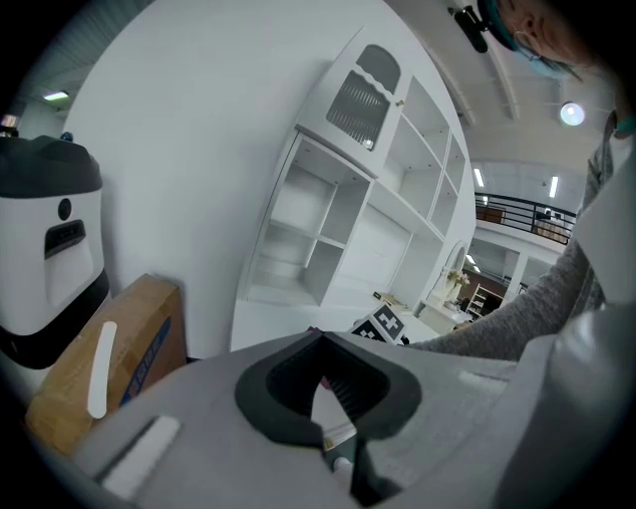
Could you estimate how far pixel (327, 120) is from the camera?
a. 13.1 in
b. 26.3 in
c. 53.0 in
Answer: a
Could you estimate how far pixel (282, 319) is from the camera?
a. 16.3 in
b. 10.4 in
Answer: a
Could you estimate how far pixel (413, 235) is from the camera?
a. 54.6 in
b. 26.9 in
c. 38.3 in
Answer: c
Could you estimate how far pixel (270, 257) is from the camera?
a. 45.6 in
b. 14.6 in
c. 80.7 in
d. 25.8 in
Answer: d
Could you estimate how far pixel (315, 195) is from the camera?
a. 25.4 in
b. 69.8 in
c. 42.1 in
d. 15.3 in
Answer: a
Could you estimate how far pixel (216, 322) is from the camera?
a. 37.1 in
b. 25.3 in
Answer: b
